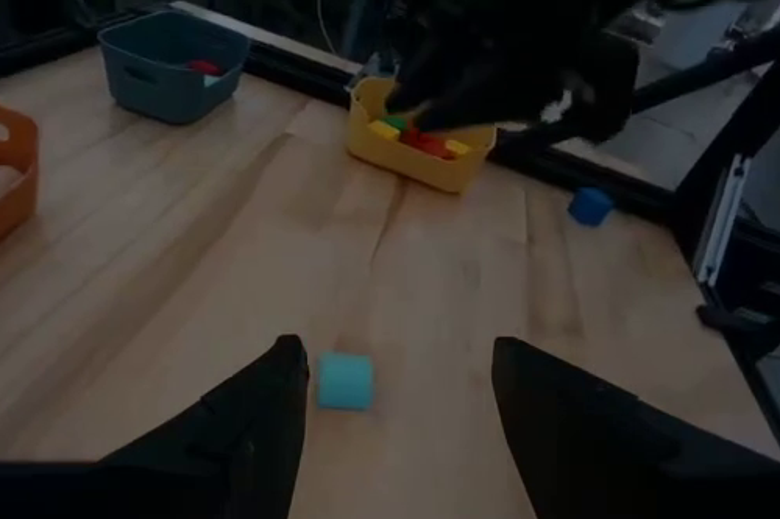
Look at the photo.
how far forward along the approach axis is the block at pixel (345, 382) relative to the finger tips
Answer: 15.6 centimeters.
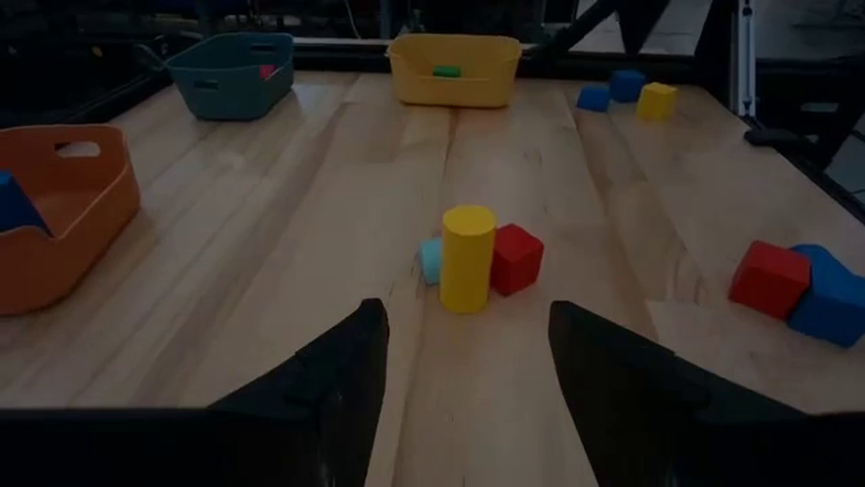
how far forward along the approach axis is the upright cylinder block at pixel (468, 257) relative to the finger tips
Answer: 12.2 centimeters.
